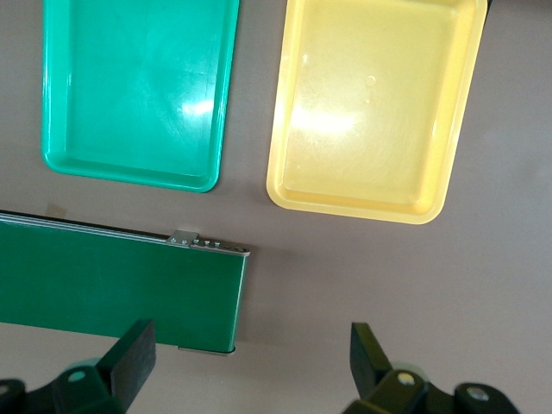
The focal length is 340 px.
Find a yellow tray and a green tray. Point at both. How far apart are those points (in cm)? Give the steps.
Yellow tray: at (374, 81), depth ≈ 48.3 cm
Green tray: at (136, 73), depth ≈ 47.5 cm
Offset across the image ≈ 34.3 cm
Depth offset = 48.3 - 47.5 = 0.8 cm
Total distance = √(offset across the image² + depth offset²) = √(34.3² + 0.8²) = 34.3 cm
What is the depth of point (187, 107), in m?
0.485
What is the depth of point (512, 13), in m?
0.468
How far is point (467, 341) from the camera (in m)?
0.568
